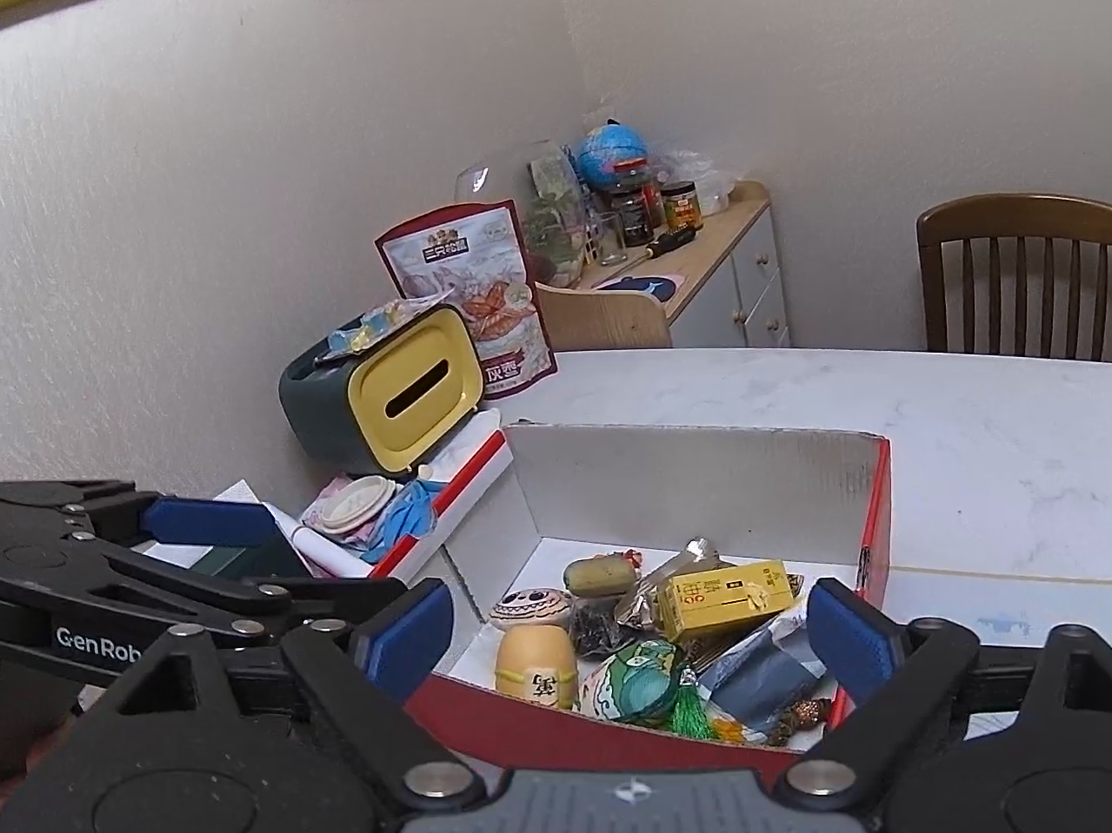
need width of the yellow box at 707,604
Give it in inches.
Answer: 1.3 in
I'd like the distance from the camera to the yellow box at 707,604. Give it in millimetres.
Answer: 339 mm
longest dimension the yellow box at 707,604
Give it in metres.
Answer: 0.076 m
